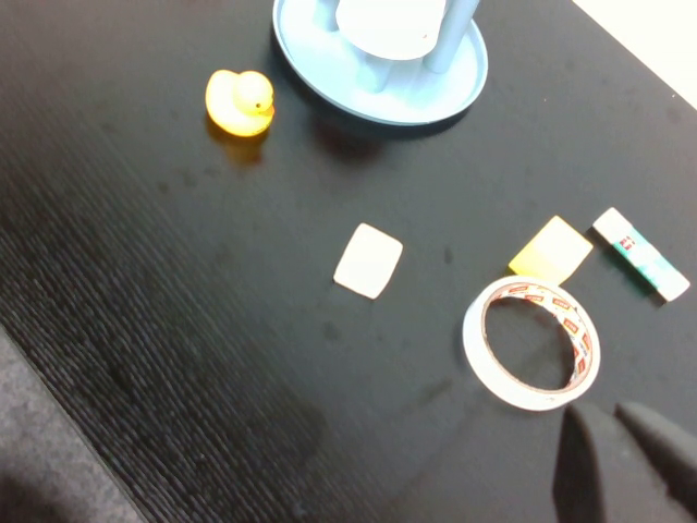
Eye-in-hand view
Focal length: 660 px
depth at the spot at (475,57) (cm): 61.8
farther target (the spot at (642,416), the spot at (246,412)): spot at (246,412)
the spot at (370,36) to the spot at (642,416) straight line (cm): 43.0
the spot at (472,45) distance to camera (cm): 62.5
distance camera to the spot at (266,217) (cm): 48.0
